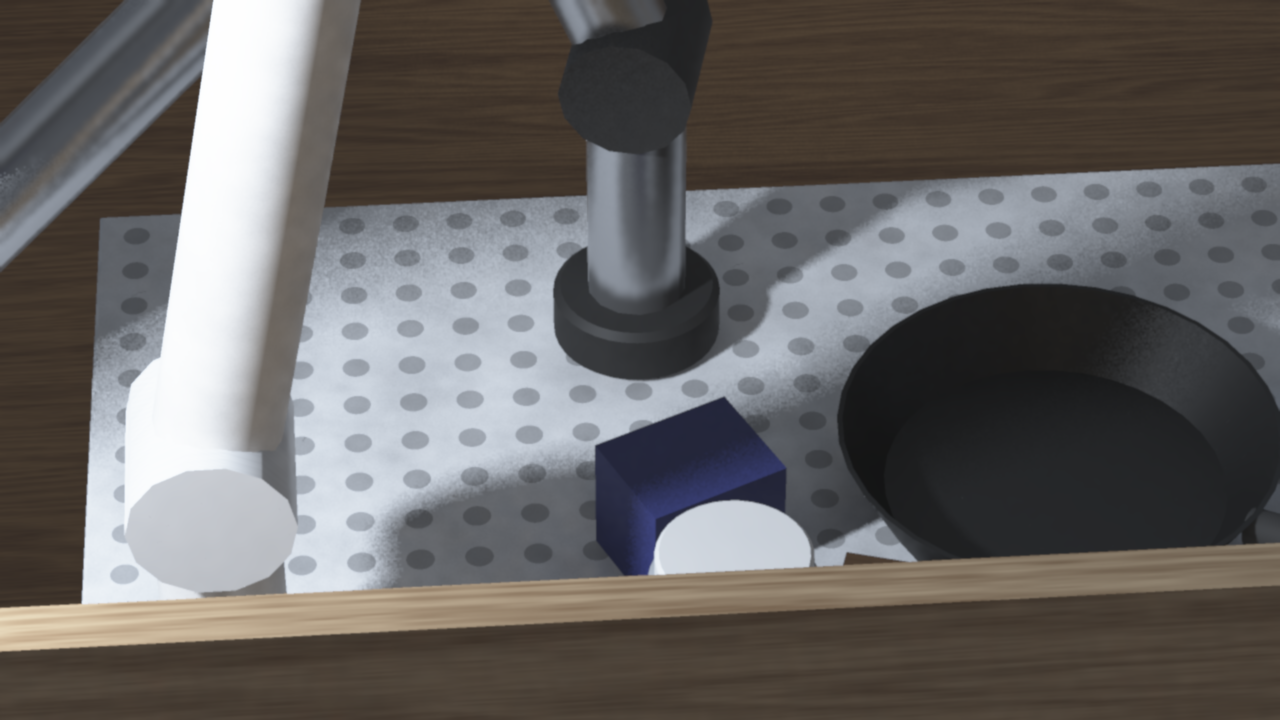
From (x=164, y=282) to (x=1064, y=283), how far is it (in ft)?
1.703

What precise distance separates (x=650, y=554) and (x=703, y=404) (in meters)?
0.093

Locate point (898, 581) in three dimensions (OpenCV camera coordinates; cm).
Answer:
(8.6, 7.4, 132.4)

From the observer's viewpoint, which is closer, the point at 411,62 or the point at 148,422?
the point at 148,422

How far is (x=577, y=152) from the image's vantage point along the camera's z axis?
3.623 meters

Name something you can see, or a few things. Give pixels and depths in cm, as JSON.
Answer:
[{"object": "pan", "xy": [1059, 428], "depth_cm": 219.7}]

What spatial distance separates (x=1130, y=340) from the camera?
7.283 feet

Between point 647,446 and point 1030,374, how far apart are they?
0.260m

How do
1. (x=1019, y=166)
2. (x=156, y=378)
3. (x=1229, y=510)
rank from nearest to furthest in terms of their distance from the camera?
1. (x=156, y=378)
2. (x=1229, y=510)
3. (x=1019, y=166)

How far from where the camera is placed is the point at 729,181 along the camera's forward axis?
3.591m

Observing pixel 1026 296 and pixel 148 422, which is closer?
pixel 148 422

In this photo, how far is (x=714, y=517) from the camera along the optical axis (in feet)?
6.517

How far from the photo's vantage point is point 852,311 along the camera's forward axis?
2278 mm

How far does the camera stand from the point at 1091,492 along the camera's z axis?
215.8 cm

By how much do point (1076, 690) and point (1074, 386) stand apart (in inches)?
34.84

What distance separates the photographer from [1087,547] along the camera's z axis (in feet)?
6.975

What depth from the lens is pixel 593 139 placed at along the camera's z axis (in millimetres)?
2130

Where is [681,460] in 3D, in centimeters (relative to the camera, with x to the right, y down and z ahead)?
(2.2, 5.3, 208.1)
